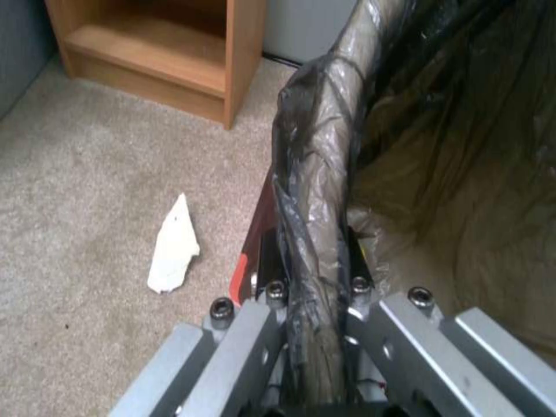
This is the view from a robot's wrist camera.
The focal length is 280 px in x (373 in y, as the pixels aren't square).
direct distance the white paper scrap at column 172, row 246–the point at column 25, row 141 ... 14 inches
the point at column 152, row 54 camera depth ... 25 inches
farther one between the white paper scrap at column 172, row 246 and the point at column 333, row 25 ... The point at column 333, row 25
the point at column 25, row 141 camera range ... 21 inches
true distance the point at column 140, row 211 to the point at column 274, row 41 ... 22 inches
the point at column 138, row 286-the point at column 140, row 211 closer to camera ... The point at column 138, row 286
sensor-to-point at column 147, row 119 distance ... 25 inches
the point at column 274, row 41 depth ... 33 inches
